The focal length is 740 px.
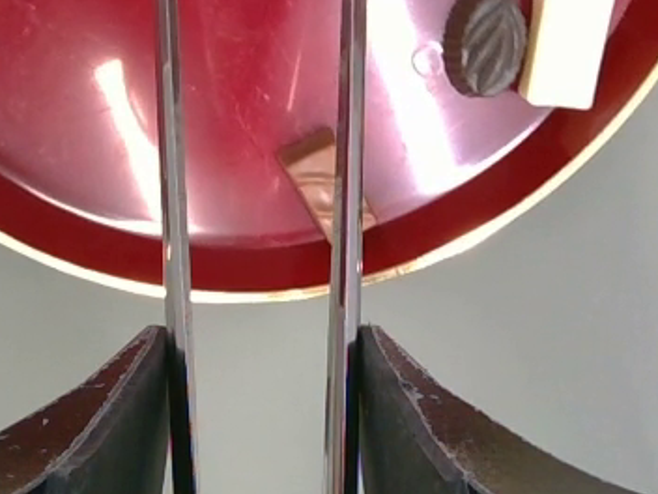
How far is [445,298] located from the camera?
0.28 metres

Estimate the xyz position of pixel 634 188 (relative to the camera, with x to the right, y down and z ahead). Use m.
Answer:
(0.112, -0.022, 0.274)

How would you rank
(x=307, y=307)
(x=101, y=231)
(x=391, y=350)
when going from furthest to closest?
(x=307, y=307) > (x=101, y=231) > (x=391, y=350)

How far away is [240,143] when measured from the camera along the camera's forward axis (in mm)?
249

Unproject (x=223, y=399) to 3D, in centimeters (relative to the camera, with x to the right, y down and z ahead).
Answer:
(-4.1, 5.9, 28.4)

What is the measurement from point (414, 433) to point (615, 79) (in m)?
0.19

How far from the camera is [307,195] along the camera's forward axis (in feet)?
0.80

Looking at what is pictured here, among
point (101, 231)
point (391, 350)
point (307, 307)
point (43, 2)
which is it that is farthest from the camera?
point (307, 307)

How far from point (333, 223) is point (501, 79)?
71mm

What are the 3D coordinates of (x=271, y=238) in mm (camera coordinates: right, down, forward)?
(-20, -3, 259)

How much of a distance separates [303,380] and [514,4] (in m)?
0.15

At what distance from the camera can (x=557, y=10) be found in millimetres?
232

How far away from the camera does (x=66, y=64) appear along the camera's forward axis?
0.769 feet

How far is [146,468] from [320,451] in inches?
7.69

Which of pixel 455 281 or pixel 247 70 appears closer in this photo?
pixel 247 70

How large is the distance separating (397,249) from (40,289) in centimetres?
13.0

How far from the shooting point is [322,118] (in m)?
0.25

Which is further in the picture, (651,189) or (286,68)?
(651,189)

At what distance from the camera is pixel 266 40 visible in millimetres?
240

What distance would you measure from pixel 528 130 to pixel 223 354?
137mm

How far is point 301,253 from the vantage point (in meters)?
0.26

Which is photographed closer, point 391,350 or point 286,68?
point 391,350

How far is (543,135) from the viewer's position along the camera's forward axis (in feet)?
0.83
